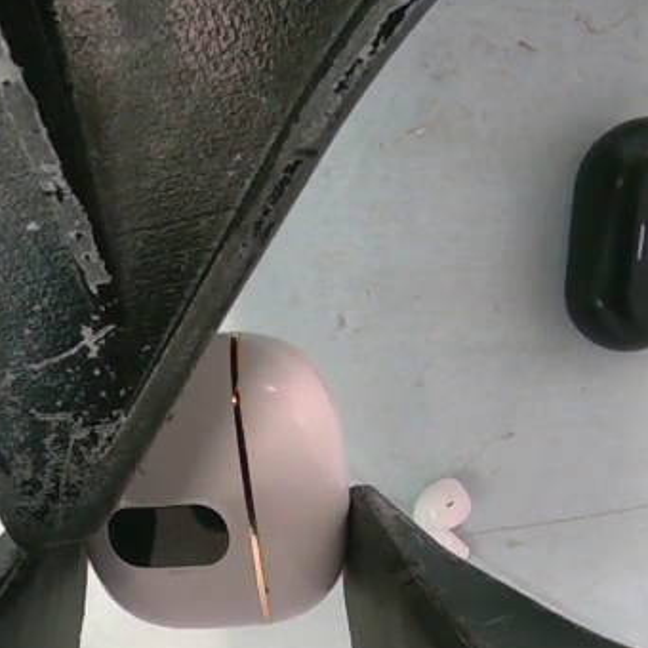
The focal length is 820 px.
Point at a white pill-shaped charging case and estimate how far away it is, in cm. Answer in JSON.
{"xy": [220, 544], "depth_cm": 13.0}
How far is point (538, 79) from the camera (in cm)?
23.5
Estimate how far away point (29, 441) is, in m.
0.097
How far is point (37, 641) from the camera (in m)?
0.100
